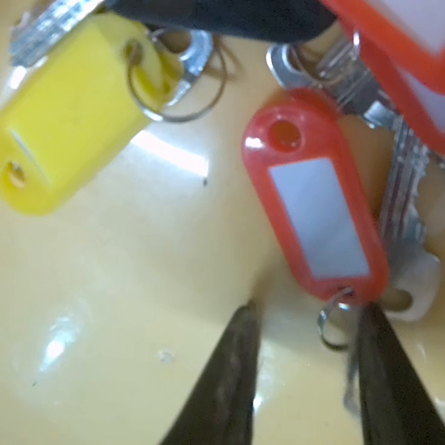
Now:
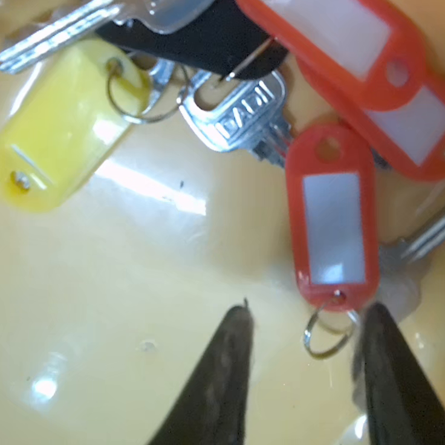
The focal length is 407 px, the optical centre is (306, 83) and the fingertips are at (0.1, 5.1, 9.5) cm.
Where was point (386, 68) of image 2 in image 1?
out of view
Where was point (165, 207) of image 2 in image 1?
[185, 207]
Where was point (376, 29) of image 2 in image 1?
out of view
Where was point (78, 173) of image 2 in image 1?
[82, 169]
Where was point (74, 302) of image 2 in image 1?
[82, 307]
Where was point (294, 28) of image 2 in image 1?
out of view
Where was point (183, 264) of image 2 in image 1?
[204, 271]
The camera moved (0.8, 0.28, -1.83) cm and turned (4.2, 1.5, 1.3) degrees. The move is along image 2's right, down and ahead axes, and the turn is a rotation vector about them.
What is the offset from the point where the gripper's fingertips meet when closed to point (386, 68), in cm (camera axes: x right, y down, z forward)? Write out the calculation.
Match in image 1: out of view, so can't triangulate
Estimated depth ≈ 9.0 cm
Right of the camera = (x − centre x) × depth ÷ focal length = (386 − 306) × 9.0 ÷ 407 = 1.8 cm
Down from the camera = (y − centre y) × depth ÷ focal length = (68 − 83) × 9.0 ÷ 407 = -0.3 cm
Offset = (right, down, depth) − fingertips = (1.8, -0.3, 9.0) − (0.1, 5.1, 9.5) = (1.7, -5.4, -0.5) cm
Is that point where the fingertips would close? no
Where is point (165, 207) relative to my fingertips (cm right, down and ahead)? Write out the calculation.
Match in image 1: (185, 207)
Lens distortion: small
Corrected for the turn = (185, 207) rotated by (-4.2, -1.5, -1.3) degrees = (173, 245)
Parallax in y = 245 − 207 = 38 px
Pixels from centre = 245 − 83 = 162 px
Depth = (focal length × move down − pixels from centre × move ahead) ÷ parallax = (407 × 0.28 − 162 × (-1.83)) ÷ 38 = (113.96 − (-296.46)) ÷ 38 = 410.42 ÷ 38 = 10.8 cm
Right of the camera ≈ -3.7 cm
Down from the camera ≈ 3.1 cm
Offset = (right, down, depth) − fingertips = (-3.7, 3.1, 10.8) − (0.1, 5.1, 9.5) = (-3.8, -2.0, 1.3) cm
Is that point where the fingertips would close? no
